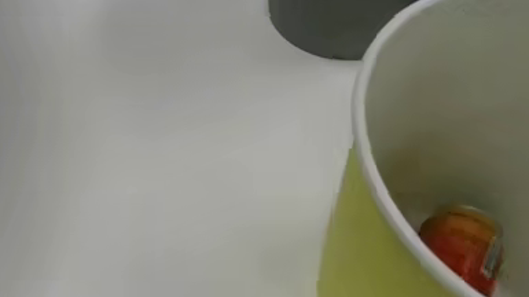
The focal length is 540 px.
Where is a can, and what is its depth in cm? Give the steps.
Pixel: (463, 250)
Endpoints: (438, 212), (498, 271)
Span in the image = sqrt((498 - 438)^2 + (271 - 212)^2) = 84 px
Physical span: about 6.2 cm
Depth = focal length * physical span / span in the image = 540 * 6.2 / 84 = 39.9 cm
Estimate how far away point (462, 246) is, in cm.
40.2
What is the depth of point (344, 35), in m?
0.547
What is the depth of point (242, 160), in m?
0.519
